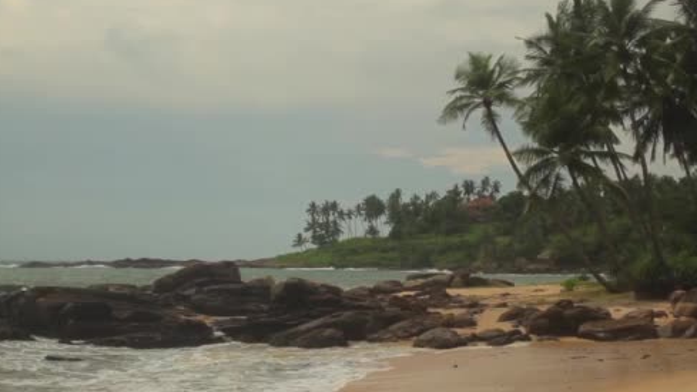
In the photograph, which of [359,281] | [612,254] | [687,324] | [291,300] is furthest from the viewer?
[359,281]

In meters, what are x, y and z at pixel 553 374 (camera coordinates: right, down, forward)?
(3.99, 3.47, 15.02)

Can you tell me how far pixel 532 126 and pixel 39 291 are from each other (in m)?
21.5

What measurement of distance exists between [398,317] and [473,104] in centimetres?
1383

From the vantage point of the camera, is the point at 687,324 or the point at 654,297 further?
the point at 654,297

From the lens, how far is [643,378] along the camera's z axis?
13.6 metres

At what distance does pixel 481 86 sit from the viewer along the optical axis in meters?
36.4

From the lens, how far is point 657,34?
106 ft

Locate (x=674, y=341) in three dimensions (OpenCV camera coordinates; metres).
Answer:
(8.11, 3.61, 19.24)

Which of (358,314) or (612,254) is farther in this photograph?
(612,254)

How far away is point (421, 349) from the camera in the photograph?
21576mm

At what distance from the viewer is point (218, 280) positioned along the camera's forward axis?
38.8m

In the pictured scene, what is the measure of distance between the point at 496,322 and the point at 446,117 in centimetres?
1297

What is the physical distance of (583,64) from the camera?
32808 mm

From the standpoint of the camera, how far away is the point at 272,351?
22598mm

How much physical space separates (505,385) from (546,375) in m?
1.27

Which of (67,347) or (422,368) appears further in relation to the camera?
(67,347)

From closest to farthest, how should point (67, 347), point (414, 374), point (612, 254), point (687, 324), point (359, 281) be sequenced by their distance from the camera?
point (414, 374) < point (687, 324) < point (67, 347) < point (612, 254) < point (359, 281)

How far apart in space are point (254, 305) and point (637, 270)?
642 inches

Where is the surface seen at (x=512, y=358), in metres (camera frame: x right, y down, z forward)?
(3.83, 3.80, 18.04)

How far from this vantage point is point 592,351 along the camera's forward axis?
60.7ft

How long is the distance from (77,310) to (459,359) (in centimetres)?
1460

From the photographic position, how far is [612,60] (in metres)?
31.2
